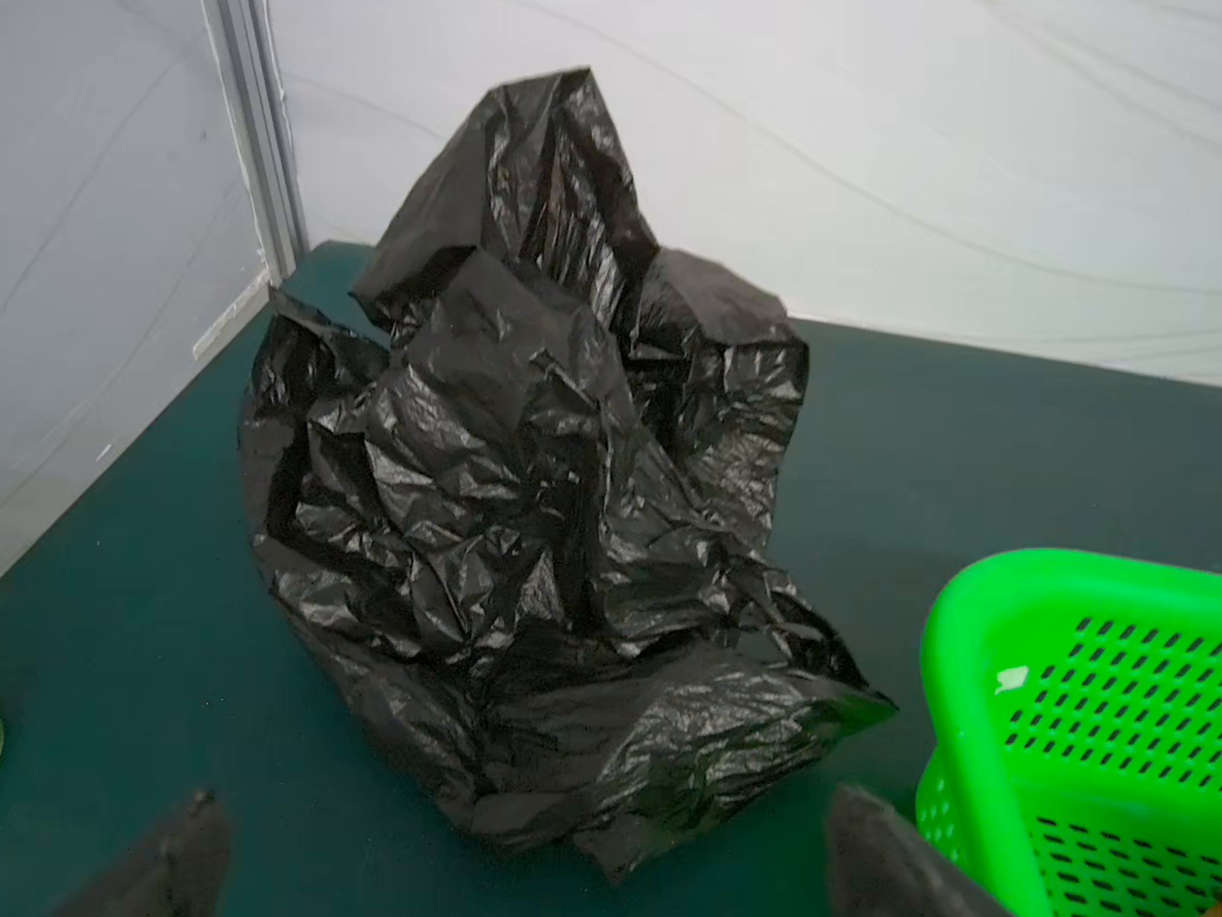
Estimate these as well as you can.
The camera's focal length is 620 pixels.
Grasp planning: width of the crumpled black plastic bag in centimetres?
About 22.2 centimeters across.
